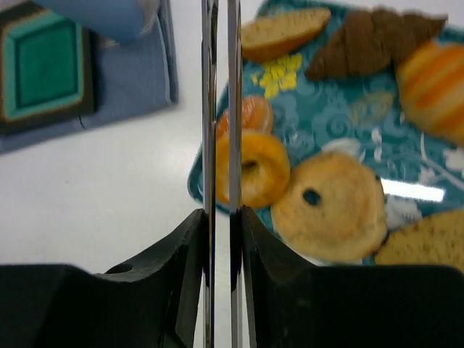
Quick check: fingertips to the bagel near 334,210, along the approach axis, how far (millimeters)? Digits only.
63
Is the fingertip distance to the brown croissant near 370,40 shorter than 300 millimetres?
yes
Lateral shift needed to align the end effector with the bagel near 334,210 (millimeters)?
right: 99
